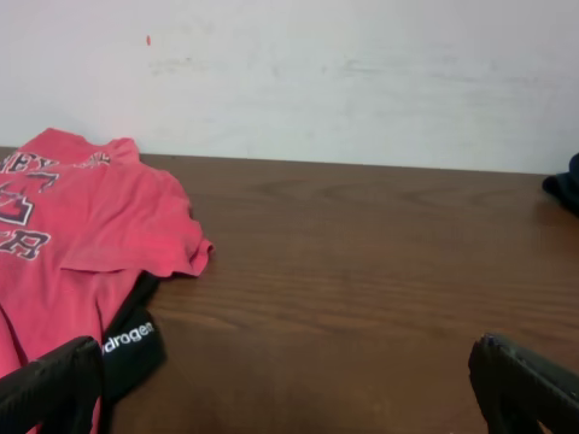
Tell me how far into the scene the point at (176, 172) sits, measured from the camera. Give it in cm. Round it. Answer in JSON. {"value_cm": 57}
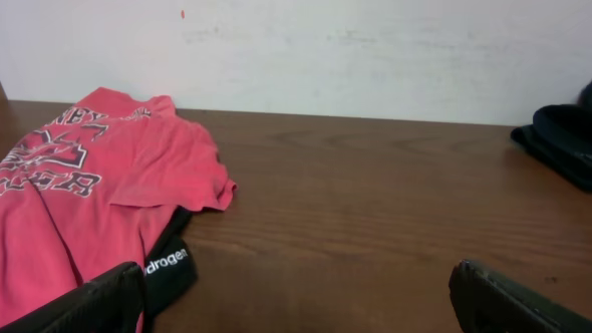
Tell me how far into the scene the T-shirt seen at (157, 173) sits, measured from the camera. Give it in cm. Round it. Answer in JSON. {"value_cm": 39}
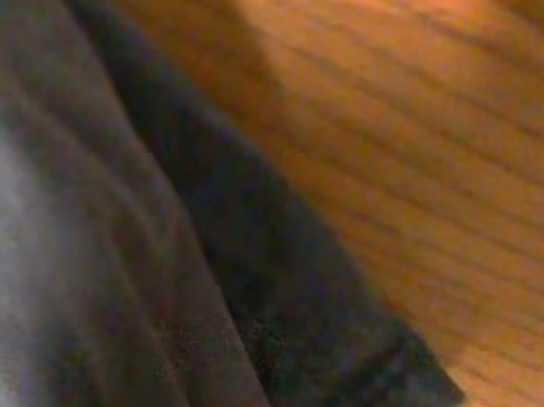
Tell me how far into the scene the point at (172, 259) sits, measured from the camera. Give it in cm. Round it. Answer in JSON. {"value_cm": 9}
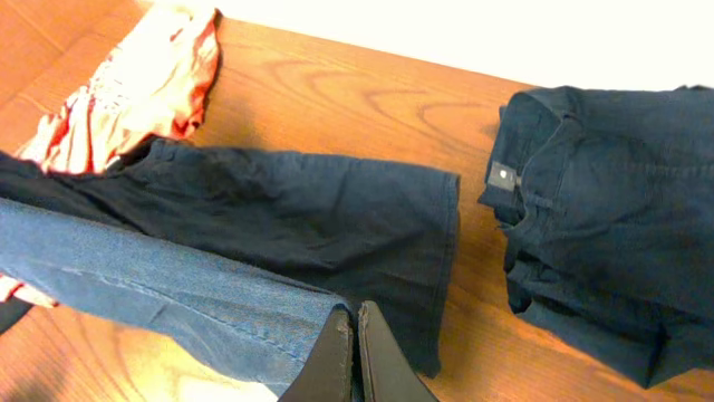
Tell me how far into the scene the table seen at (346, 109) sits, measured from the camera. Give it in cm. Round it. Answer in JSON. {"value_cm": 58}
